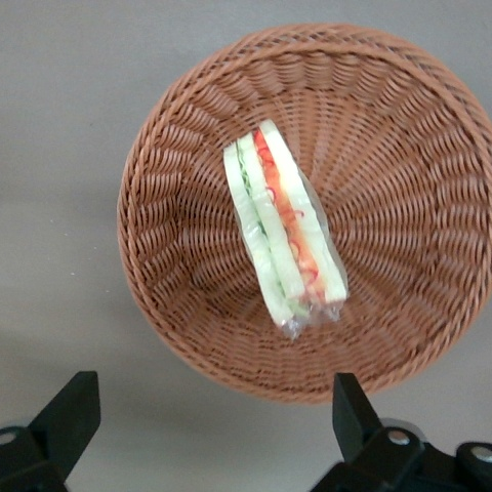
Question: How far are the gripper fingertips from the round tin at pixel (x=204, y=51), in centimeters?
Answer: Not in frame

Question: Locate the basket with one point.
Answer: (x=419, y=205)

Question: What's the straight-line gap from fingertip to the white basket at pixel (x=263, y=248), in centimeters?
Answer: No white basket visible

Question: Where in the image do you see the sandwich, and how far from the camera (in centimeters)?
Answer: (x=284, y=231), 25 cm

